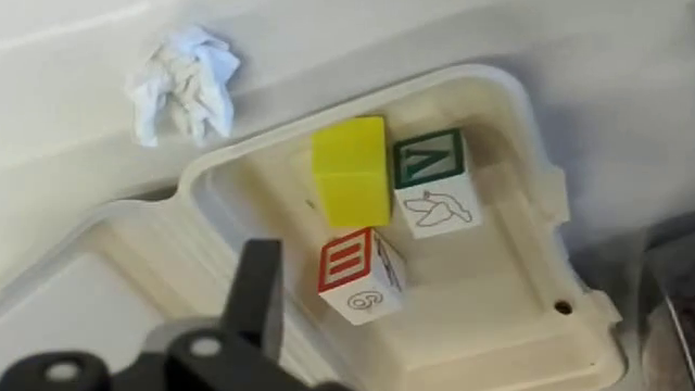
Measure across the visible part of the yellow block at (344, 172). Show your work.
Real size: about 3.3 cm
Edges: (312, 175), (391, 170)
Apparent size = sqrt((391 - 312)^2 + (175 - 170)^2) = 79 px
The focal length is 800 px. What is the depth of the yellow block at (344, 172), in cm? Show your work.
Depth = focal length * real size / apparent size = 800 * 3.3 / 79 = 33.4 cm
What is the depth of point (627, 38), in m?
0.31
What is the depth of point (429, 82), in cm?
29.8
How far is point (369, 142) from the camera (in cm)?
33.0
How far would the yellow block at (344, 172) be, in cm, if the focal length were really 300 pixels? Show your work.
Depth = focal length * real size / apparent size = 300 * 3.3 / 79 = 12.5 cm
